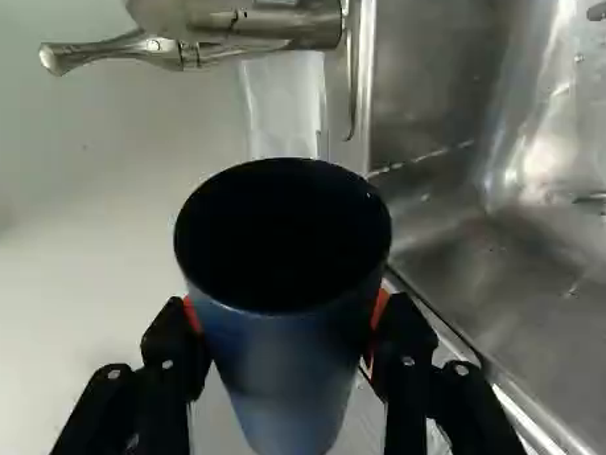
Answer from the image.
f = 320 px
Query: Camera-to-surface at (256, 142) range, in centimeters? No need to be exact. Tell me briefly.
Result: Maybe 45 cm.
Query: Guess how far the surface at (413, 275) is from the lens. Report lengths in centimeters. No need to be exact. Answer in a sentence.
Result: Its depth is about 38 cm.
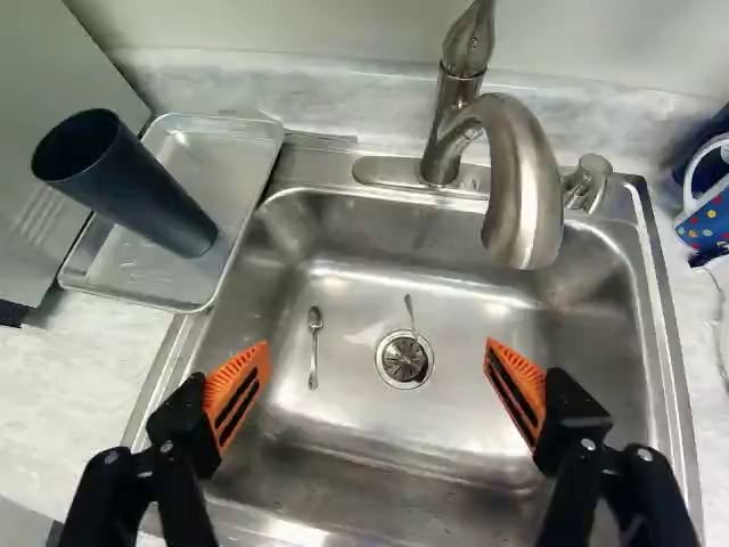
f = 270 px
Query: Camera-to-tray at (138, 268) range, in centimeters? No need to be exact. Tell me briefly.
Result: Maybe 39 cm.
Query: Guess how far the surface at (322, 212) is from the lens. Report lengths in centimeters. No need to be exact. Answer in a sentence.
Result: Its depth is about 47 cm.
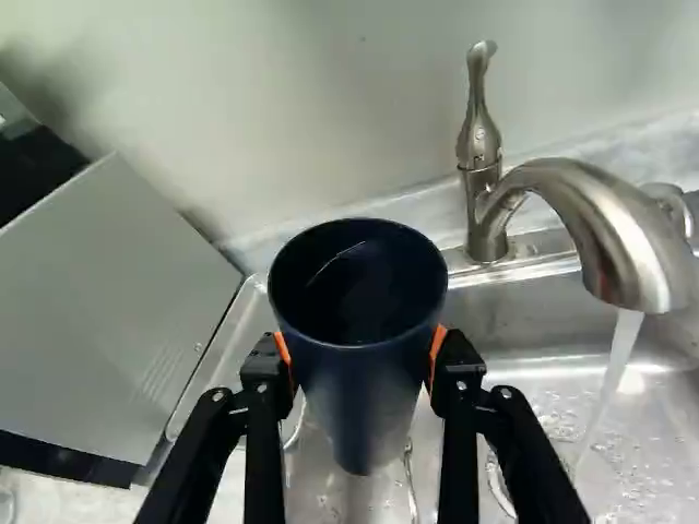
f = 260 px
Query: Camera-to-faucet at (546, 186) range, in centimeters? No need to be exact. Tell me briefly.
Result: Maybe 18 cm.
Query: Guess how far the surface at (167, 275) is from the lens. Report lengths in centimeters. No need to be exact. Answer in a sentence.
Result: Its depth is about 42 cm.
